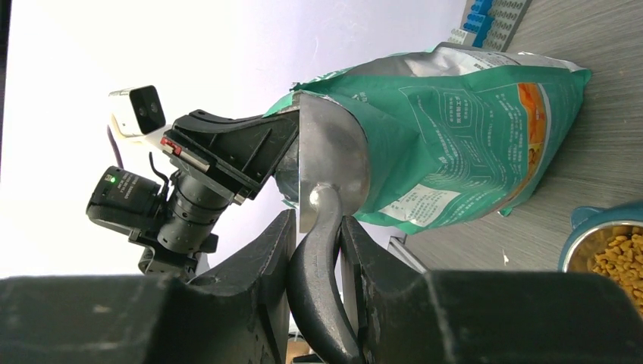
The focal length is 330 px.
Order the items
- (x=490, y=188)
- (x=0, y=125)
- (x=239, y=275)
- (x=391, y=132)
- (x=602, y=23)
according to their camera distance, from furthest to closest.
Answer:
(x=0, y=125), (x=602, y=23), (x=490, y=188), (x=391, y=132), (x=239, y=275)

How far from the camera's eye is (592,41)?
39.1 cm

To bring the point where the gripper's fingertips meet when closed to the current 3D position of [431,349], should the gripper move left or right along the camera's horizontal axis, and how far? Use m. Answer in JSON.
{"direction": "right", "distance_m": 0.016}

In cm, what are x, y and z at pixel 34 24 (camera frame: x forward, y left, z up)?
(67.0, 59.5, 32.6)

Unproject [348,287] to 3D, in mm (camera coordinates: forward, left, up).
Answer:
(105, -8, -33)

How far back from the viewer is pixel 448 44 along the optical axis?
34.2 centimetres

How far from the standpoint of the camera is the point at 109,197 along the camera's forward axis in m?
0.32

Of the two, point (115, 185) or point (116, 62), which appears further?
point (116, 62)

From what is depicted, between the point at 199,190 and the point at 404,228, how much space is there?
0.21 metres

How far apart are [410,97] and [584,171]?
10.37 inches

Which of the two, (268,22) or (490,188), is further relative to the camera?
(268,22)

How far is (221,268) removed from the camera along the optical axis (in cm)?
8.5

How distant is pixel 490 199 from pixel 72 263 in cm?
90.1

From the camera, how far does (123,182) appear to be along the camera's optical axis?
1.073ft

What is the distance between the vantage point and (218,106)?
75.6 centimetres

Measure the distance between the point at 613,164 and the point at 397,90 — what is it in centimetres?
26.5

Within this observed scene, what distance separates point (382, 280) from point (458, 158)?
7.71 inches

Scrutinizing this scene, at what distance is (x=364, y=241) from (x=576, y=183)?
0.39 metres

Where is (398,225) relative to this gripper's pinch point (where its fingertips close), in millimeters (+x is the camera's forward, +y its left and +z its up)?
(182, -79, -26)

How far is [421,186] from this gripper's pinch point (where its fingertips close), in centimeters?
16.1

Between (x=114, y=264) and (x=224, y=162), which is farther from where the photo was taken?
(x=114, y=264)

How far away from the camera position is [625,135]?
1.094 ft

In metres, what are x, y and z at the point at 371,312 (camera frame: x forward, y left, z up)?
(0.060, -0.009, -0.024)

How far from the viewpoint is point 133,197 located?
32.7cm

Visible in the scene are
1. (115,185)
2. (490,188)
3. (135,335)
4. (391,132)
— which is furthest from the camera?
(115,185)

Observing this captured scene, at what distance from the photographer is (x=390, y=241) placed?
0.86 metres

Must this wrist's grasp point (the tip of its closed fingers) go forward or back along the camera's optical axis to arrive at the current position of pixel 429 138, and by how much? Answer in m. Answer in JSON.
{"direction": "forward", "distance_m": 0.087}
